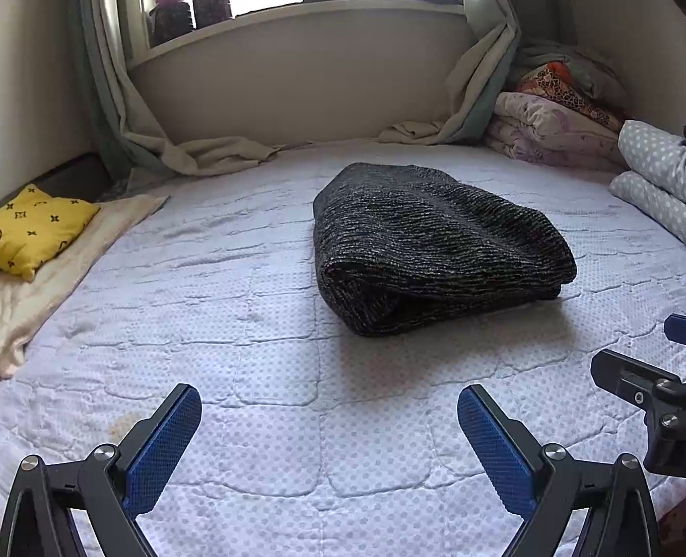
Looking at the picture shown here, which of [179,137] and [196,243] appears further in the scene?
[179,137]

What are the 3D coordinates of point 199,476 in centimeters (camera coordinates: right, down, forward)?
(-9.4, 12.9, 15.7)

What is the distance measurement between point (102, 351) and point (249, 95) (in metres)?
0.948

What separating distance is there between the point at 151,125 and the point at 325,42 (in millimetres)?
645

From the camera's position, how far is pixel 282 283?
0.339 m

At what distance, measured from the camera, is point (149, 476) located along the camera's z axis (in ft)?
0.206

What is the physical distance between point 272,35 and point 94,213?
789 mm

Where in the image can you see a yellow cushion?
[27,232]

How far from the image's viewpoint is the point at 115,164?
3.057ft

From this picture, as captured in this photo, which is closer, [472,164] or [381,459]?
[381,459]

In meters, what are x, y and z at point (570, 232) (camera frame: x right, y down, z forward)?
(0.341, -0.075, 0.372)

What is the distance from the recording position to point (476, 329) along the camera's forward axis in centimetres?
24.4

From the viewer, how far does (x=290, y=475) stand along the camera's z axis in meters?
0.160

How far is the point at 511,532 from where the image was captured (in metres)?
0.109

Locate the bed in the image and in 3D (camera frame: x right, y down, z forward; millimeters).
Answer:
[286, 410], at (-39, 93, 202)

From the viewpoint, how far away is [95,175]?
87.6cm

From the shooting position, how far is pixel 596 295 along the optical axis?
258 mm

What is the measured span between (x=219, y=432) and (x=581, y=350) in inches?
11.73

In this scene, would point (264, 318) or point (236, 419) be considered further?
point (264, 318)
